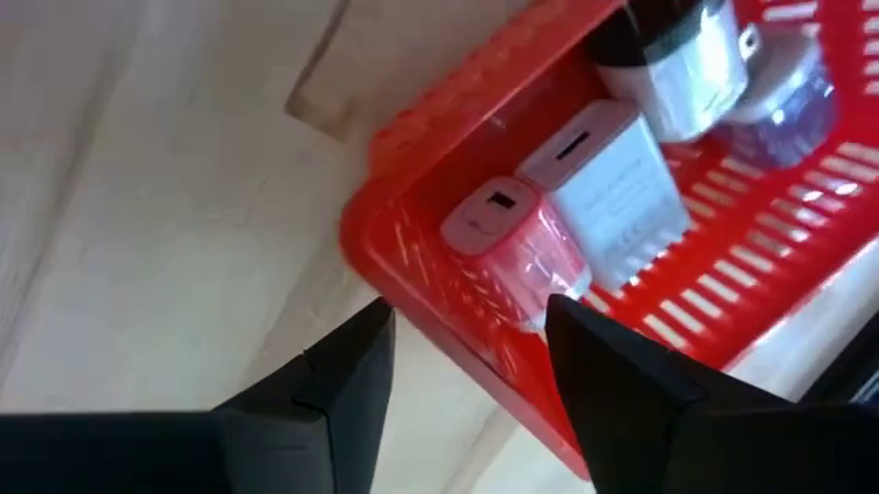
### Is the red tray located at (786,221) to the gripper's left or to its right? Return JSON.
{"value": "right"}

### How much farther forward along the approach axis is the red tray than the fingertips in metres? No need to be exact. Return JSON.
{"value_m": 0.04}

